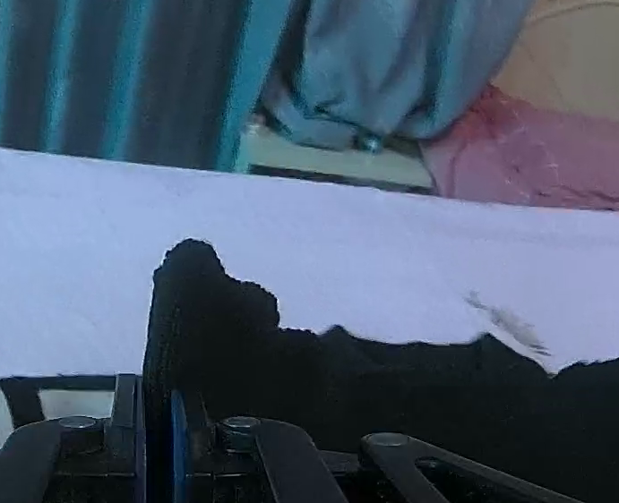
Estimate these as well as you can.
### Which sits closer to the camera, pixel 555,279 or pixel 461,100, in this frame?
pixel 555,279

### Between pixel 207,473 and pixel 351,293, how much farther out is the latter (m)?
0.27m

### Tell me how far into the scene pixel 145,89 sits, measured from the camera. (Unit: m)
1.37m

